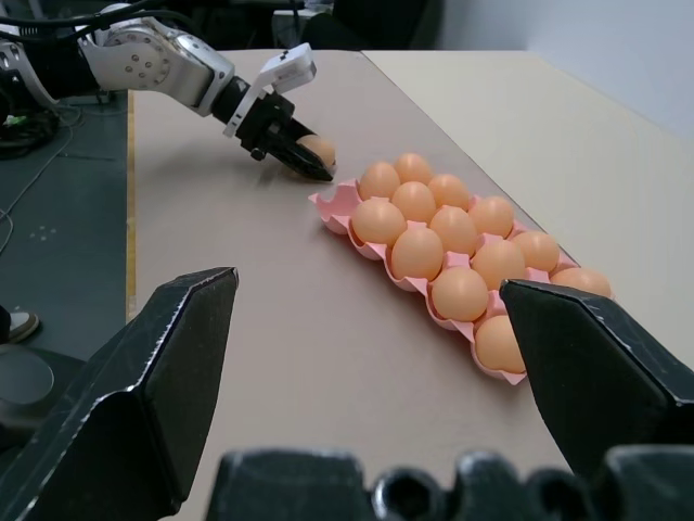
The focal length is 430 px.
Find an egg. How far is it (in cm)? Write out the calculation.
Pixel: (418, 250)
Edges: (392, 252), (443, 254)
Size in the image = √((443 - 392)² + (254 - 252)²) = 51 px
Real size ≈ 3.9 cm
Depth = focal length × real size / size in the image = 430 × 3.9 / 51 = 32.9 cm
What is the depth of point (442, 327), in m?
0.313
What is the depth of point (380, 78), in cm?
70.8
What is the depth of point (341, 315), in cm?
32.7
